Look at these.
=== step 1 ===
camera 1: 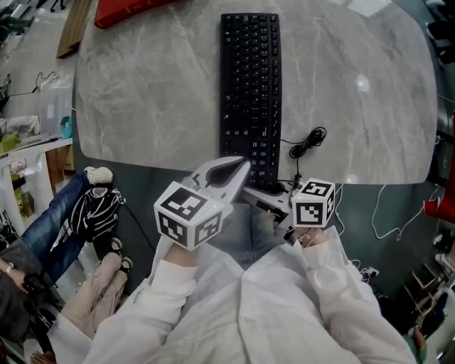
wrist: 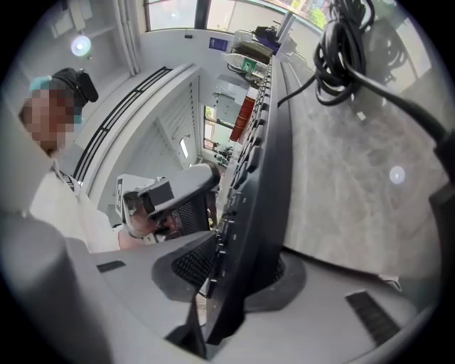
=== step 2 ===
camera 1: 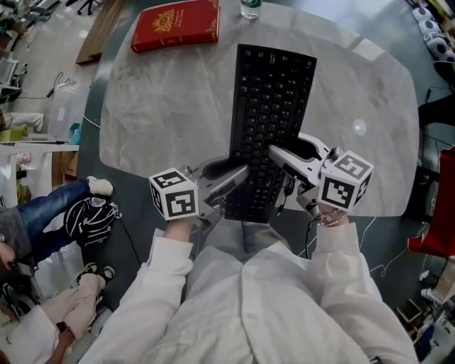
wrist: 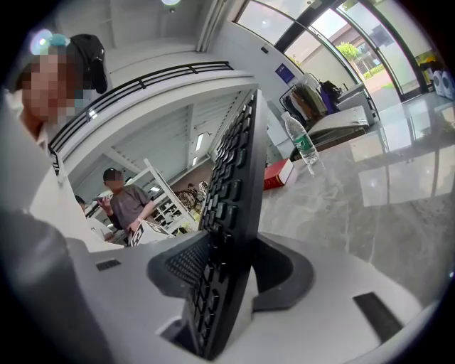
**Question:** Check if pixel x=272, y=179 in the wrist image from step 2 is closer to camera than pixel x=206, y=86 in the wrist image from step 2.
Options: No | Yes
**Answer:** Yes

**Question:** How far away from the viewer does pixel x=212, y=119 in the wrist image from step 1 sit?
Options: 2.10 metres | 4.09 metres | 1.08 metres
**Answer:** 4.09 metres

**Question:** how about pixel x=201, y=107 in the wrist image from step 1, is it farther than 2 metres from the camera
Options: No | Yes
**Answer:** Yes

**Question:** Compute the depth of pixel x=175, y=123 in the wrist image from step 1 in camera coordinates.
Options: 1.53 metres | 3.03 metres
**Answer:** 3.03 metres

